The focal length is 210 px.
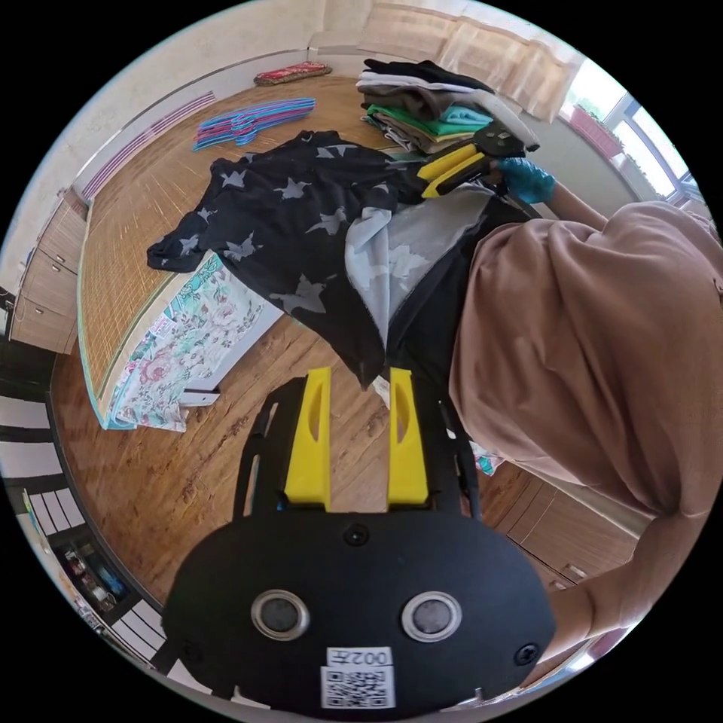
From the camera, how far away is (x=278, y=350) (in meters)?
1.099

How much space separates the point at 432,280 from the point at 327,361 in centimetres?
86.4

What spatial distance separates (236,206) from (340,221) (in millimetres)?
307

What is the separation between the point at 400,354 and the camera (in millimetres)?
331

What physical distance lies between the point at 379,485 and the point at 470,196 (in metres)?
1.239

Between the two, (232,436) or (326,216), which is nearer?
(326,216)

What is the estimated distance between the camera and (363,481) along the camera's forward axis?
103.8cm

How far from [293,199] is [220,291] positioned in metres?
0.320

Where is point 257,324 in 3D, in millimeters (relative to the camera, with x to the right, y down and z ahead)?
(-482, -192, 876)

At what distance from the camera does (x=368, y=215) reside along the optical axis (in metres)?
0.313

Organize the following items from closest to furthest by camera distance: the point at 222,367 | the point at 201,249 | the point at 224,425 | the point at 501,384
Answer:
the point at 501,384, the point at 201,249, the point at 222,367, the point at 224,425

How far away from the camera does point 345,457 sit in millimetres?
1050

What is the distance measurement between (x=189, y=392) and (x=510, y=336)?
1.108 metres

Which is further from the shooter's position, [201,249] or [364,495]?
[364,495]

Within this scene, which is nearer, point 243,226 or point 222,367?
point 243,226

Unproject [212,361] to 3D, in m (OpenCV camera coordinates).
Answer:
(-0.579, -0.022, 0.686)

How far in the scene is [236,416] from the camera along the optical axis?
1036 millimetres

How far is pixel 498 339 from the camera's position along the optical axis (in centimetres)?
24.8

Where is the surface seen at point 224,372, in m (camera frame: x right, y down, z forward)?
(-0.718, 0.024, 0.950)

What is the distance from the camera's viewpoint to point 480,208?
33.3 cm

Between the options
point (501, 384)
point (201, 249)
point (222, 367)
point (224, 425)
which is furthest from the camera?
point (224, 425)

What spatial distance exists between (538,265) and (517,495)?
5.184 feet

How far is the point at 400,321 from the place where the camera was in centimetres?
31.3
